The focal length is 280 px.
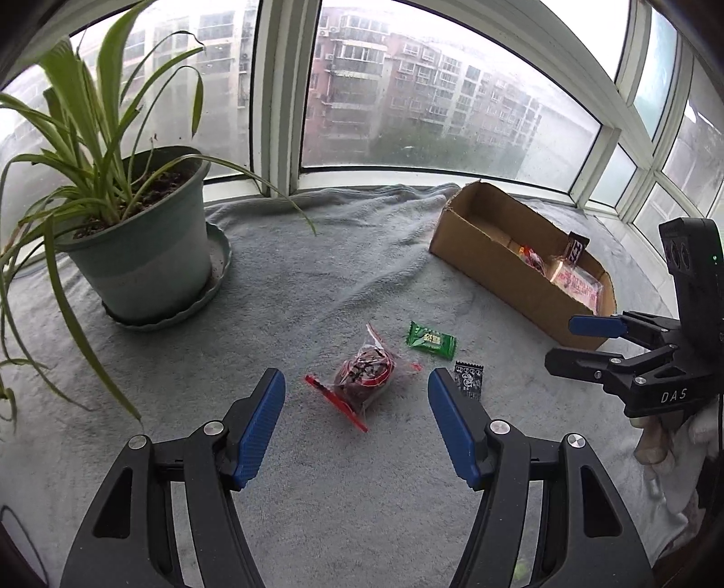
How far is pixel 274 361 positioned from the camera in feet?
0.673

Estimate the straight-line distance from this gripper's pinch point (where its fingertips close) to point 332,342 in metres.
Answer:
0.095

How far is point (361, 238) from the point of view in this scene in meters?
0.320

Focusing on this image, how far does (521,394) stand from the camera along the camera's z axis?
216 mm

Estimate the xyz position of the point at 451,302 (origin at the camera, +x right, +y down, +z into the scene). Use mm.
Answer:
(98, 2, 276)

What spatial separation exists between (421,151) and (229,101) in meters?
0.311

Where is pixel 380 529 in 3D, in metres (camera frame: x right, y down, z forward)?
(0.016, 0.149, 0.136)

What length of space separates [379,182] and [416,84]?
17.1 centimetres

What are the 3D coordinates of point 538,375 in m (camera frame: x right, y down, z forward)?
(0.186, 0.076, 0.233)

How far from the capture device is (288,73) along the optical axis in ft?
0.679

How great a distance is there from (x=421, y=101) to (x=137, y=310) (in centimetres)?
44.8

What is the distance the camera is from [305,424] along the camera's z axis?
17.8cm

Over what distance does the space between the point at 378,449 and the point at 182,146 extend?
0.999 ft

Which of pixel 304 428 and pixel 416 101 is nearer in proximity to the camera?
pixel 304 428

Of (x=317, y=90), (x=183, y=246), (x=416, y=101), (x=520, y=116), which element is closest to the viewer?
(x=183, y=246)

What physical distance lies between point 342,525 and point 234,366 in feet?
0.460

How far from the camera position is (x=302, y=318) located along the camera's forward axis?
0.771 feet

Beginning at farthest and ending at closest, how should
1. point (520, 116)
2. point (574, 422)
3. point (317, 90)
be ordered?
point (520, 116) → point (317, 90) → point (574, 422)

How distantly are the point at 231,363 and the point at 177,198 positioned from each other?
0.419ft

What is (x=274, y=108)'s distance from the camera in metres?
0.245

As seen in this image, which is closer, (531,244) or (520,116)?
(531,244)

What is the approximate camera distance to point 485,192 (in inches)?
14.88

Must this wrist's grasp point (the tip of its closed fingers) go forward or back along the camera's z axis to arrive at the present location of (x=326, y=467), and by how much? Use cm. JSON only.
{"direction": "forward", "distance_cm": 3.0}

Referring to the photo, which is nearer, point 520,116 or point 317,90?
point 317,90

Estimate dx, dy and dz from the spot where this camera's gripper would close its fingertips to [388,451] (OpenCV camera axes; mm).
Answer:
(22, 71, 44)

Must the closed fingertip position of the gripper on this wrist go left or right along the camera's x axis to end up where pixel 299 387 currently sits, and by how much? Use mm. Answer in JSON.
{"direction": "left", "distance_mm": 41}

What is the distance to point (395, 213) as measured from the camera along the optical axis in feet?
1.203
